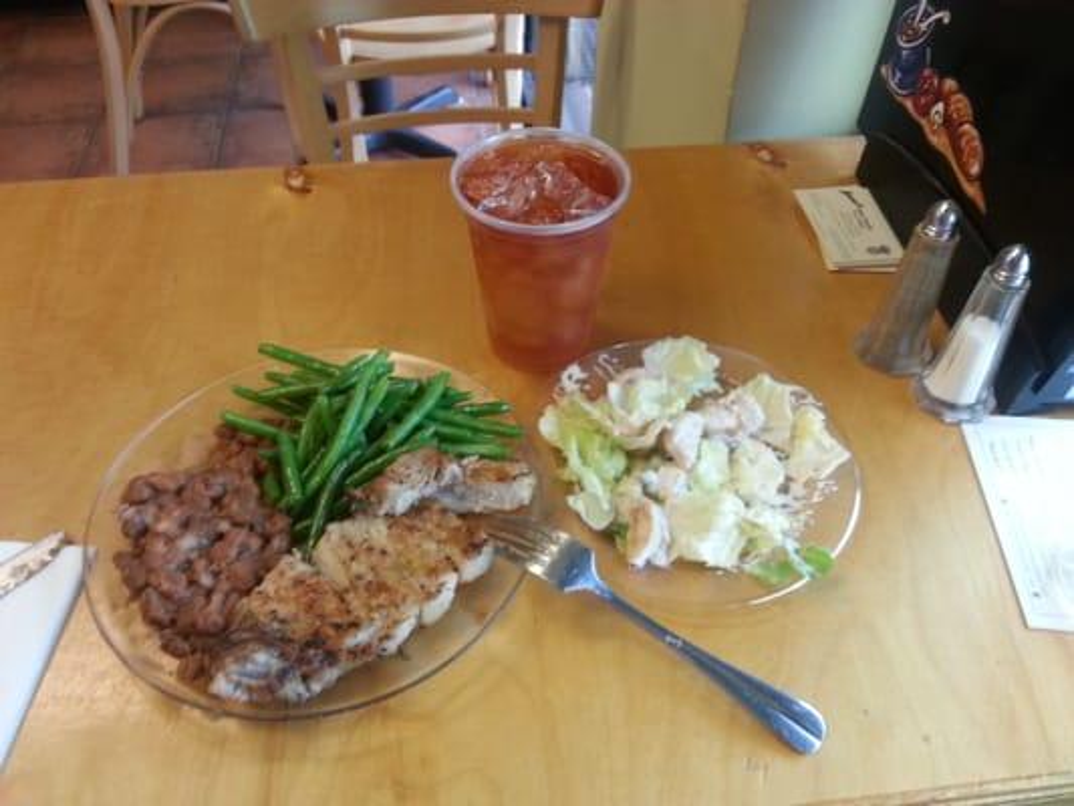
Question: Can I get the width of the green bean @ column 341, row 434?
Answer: About 8 millimetres, judging by the image.

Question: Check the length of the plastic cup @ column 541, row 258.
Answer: Roughly 134 millimetres.

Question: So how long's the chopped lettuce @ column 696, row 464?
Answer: Estimated 173 millimetres.

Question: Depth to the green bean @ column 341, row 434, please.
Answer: It's about 656 millimetres away.

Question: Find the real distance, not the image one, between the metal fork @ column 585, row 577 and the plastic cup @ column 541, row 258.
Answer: Around 174 millimetres.

